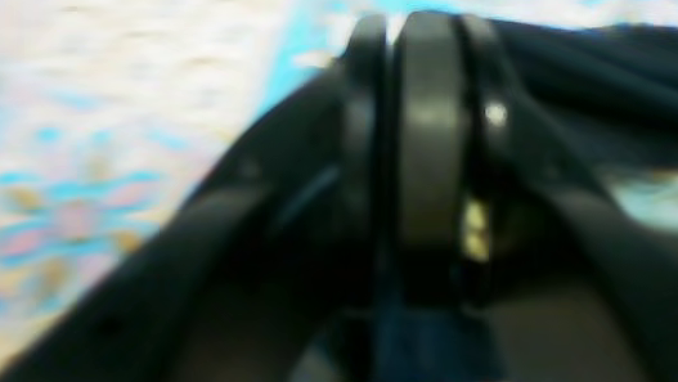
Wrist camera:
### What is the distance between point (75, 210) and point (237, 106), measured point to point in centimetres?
7.0

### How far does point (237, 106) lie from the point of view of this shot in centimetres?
27.5

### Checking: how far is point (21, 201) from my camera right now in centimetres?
27.6

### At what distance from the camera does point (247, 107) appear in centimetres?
27.5

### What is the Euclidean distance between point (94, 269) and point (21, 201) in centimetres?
3.9

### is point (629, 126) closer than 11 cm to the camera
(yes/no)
no

